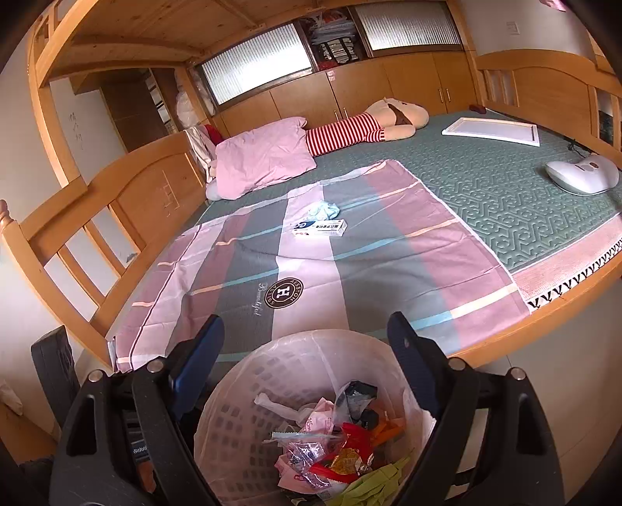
Operator: Camera-to-spot at (x=154, y=149) range (inches)? Number only.
Robot: 34.0
Operator: The spot at (x=239, y=252) or the spot at (x=421, y=281), which one's closer?
Robot: spot at (x=421, y=281)
Operator: what depth is the spot at (x=361, y=375) at
Report lengths in inches. Number only.
Robot: 10.1
Operator: Pick the nearer of the spot at (x=289, y=356) and the spot at (x=370, y=190).
Robot: spot at (x=289, y=356)
